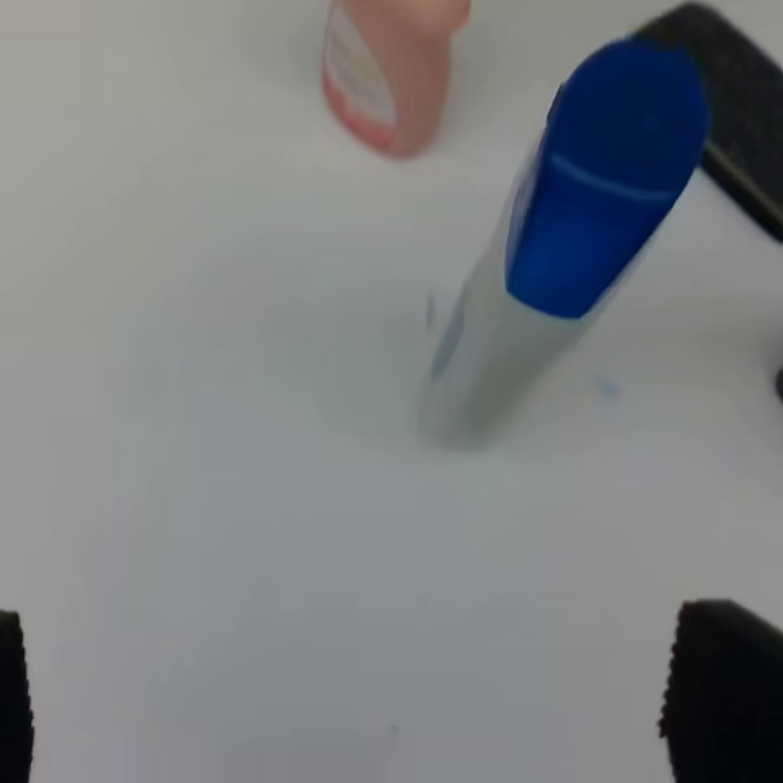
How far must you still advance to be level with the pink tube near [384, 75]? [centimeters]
26.6 cm.

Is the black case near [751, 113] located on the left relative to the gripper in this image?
No

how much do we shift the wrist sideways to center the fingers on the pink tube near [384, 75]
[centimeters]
Maybe 2.1 cm right.

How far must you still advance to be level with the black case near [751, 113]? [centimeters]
Around 29.6 cm to go.

